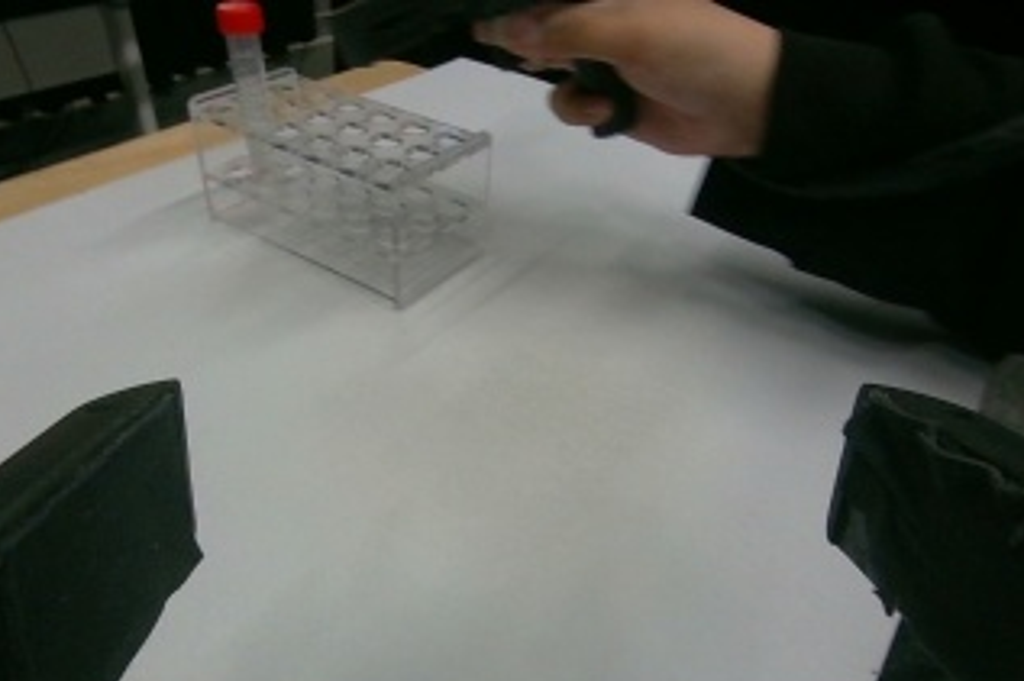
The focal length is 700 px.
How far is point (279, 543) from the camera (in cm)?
26.3
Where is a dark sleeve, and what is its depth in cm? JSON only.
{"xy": [925, 179], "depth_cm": 30.1}
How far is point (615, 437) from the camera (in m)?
0.311
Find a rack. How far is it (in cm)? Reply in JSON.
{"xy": [360, 179], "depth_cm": 34.0}
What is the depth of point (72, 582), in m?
0.069
